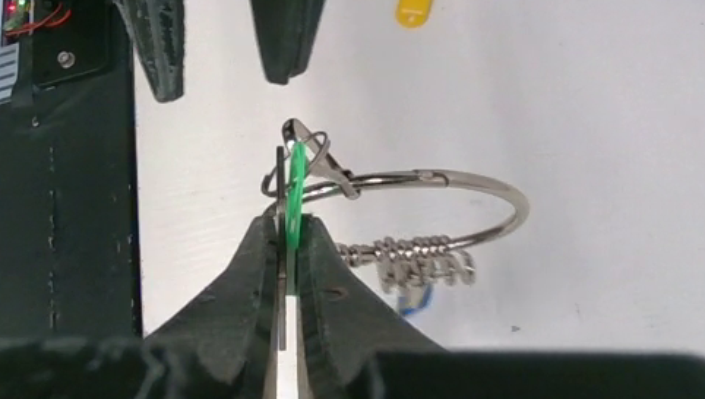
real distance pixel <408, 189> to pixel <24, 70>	34 cm
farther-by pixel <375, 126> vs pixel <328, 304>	33 cm
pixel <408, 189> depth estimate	41 cm
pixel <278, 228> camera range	13 cm
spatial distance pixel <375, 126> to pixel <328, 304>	34 cm
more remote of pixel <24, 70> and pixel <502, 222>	Pixel <24, 70>
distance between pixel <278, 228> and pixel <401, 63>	32 cm
